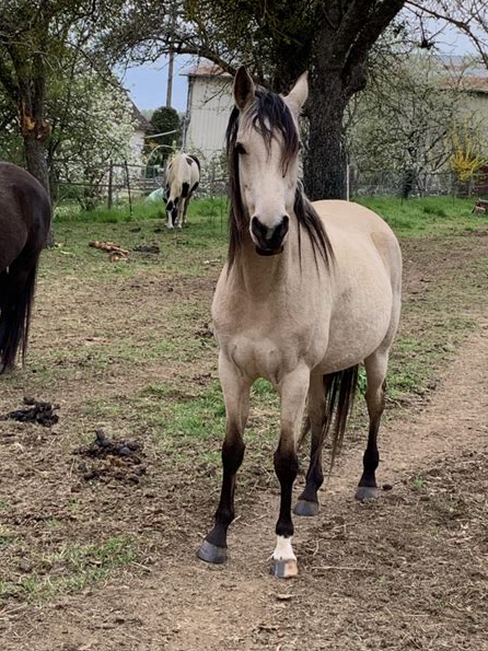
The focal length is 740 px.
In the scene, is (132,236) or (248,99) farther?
(132,236)

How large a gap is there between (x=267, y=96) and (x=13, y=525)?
218cm

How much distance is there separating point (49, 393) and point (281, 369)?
2752mm

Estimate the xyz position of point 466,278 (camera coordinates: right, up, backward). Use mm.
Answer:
(3264, 690, -10764)

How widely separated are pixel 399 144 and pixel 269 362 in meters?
27.8

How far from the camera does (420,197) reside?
27.8 metres

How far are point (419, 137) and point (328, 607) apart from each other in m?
28.6

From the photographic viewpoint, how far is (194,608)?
2.77 metres

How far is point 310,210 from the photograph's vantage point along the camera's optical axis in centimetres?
322

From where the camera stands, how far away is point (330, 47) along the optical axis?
9.11m

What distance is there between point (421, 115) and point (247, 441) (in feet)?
85.3

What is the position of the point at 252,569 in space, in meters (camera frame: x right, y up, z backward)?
(0.03, -1.03, -3.12)

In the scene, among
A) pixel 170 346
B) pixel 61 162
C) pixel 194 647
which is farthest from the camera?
pixel 61 162

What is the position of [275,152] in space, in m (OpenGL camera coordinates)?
(0.11, 0.63, -2.67)

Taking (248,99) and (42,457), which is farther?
(42,457)

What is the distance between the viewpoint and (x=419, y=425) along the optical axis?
5.03 meters

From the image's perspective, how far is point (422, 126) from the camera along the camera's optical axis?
2899 centimetres

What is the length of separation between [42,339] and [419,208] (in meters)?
16.8

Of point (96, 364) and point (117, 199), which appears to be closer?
point (96, 364)

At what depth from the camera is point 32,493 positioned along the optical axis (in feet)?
12.1

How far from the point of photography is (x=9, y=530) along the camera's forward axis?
3.30m

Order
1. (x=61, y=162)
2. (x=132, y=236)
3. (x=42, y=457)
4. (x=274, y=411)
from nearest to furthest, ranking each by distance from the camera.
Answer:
(x=42, y=457) → (x=274, y=411) → (x=132, y=236) → (x=61, y=162)

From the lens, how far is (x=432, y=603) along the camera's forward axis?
286cm
